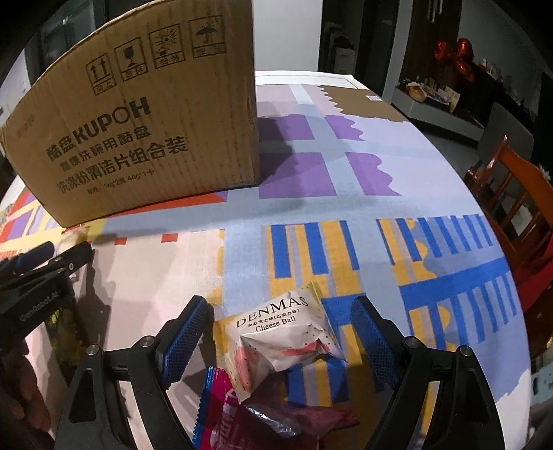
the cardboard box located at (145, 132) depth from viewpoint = 10.3 cm
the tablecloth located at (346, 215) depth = 15.6 cm
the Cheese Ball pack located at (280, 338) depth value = 8.3 cm
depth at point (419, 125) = 168.2 cm
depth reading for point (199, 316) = 9.9 cm
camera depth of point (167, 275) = 12.8 cm
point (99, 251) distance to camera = 13.7 cm
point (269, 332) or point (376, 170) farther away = point (376, 170)
